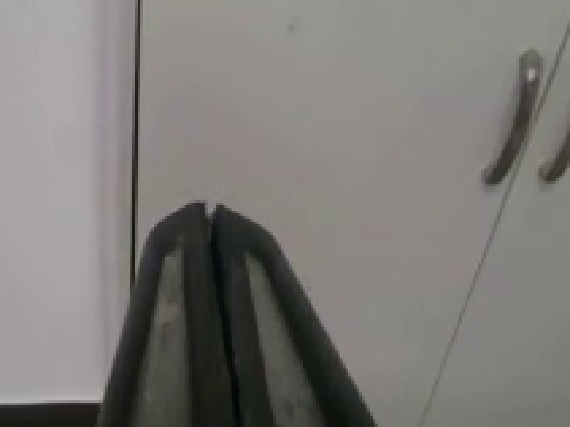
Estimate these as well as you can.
The camera sees the spot at (136, 171) at a depth of 588 mm.
The Euclidean distance from the spot at (395, 20) to the spot at (555, 49) measures 115 mm.
The z-distance from the camera to the spot at (198, 41) is 541 mm.
